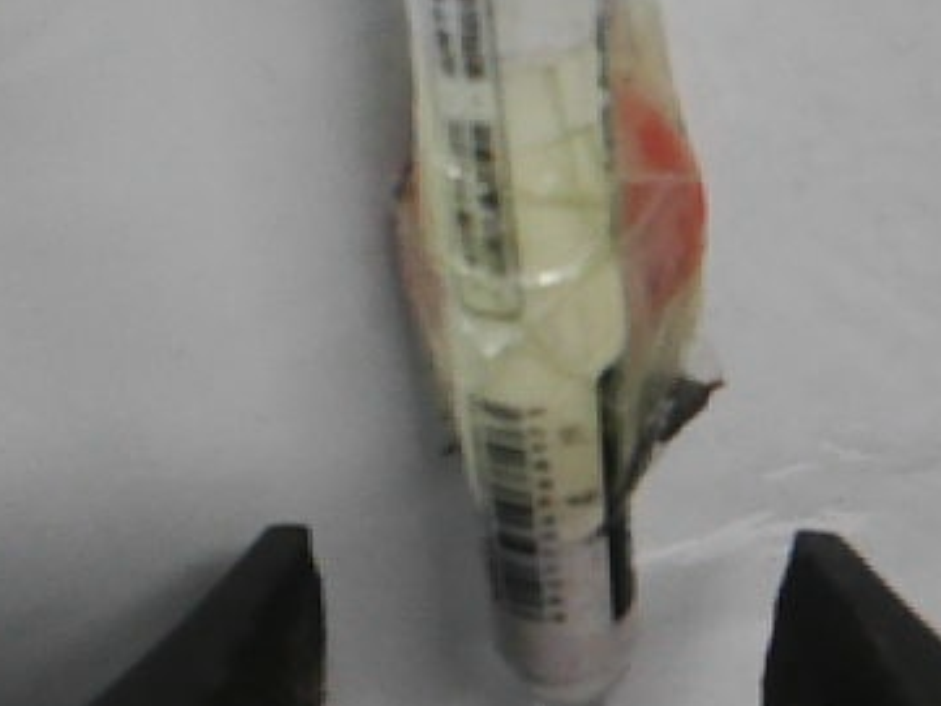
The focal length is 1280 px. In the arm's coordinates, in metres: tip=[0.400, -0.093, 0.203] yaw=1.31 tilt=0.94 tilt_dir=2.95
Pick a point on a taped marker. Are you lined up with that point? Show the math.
Taped marker: at (509, 282)
Where the gripper would land, going straight down: (544, 620)
Error right in the image: about 0.000 m
Error up in the image: about 0.010 m
Image right, in the arm's axes = (cos(yaw), sin(yaw)) = (cos(1.31), sin(1.31)) = (0.258, 0.966)
Image up, in the arm's axes = (-sin(yaw), cos(yaw)) = (-0.966, 0.258)
Move = error right * image right + error up * image up = 0.000 * (0.258, 0.966) + 0.010 * (-0.966, 0.258) = (-0.010, 0.003) m
New position = tip + move = (0.400, -0.093) + (-0.010, 0.003) = (0.390, -0.090) m
Length of the move = sqrt((-0.010)^2 + 0.003^2) = 0.010 m
Lined up (within 0.02 m)? 0.010 < 0.02, so yes
